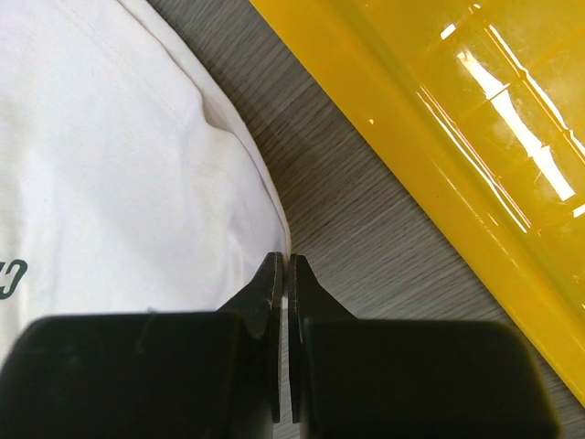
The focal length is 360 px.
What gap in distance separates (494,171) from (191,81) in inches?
5.23

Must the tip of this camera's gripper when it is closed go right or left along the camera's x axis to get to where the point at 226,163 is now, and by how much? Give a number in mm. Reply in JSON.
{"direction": "left", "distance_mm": 29}

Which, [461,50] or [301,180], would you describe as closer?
[461,50]

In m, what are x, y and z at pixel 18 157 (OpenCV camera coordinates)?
(-0.154, -0.034, 0.198)

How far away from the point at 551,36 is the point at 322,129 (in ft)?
0.284

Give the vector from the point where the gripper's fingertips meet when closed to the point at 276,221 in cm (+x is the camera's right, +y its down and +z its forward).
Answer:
(-0.5, -1.7, 1.8)

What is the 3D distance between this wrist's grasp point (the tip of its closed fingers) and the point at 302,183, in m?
0.039

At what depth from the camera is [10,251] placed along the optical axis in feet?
0.712

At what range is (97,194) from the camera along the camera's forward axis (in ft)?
0.640

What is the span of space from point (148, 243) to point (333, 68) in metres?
0.150

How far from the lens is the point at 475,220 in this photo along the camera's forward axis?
0.304 ft

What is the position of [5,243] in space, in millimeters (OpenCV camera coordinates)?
(-175, 15, 215)

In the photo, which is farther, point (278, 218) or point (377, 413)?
point (278, 218)

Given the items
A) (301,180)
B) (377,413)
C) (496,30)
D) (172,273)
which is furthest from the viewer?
(172,273)

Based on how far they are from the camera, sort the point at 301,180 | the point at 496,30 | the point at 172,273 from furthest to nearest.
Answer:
the point at 172,273 > the point at 301,180 > the point at 496,30

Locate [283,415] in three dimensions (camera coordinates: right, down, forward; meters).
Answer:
(-0.003, 0.059, 0.107)

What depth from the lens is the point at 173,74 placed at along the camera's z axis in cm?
15.9

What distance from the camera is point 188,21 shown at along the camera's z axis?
155mm

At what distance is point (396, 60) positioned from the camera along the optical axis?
5.37 inches

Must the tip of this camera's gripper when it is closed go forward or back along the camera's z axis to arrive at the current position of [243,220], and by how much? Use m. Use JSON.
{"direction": "forward", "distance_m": 0.024}

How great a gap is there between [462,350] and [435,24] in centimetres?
13.2

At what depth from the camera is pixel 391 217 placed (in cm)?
16.1

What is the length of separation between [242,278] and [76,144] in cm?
11.3

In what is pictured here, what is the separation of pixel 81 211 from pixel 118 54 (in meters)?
0.090

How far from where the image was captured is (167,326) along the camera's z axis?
3.4 centimetres

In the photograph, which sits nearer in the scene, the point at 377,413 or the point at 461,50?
the point at 377,413

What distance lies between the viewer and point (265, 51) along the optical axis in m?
0.150
